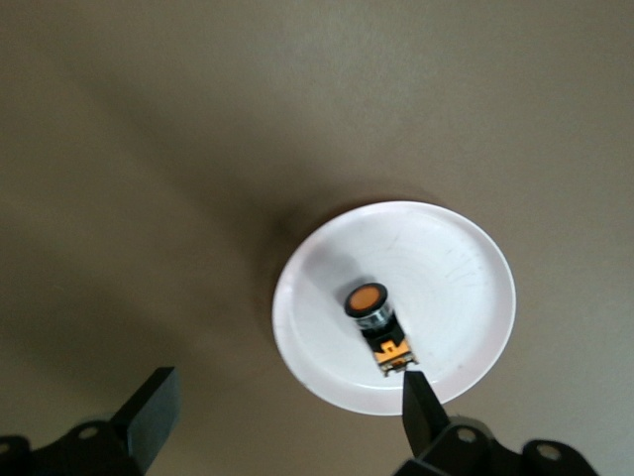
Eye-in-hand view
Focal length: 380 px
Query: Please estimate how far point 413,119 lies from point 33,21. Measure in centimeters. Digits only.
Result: 25.5
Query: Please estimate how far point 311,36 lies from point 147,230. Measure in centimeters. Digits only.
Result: 18.2
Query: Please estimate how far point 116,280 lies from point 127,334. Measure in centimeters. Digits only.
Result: 5.0
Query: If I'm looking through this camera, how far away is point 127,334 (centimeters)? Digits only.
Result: 31.8
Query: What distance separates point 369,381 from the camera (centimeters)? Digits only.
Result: 32.9
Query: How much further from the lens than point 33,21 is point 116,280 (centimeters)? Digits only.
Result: 5.8
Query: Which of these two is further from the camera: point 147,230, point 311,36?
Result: point 147,230
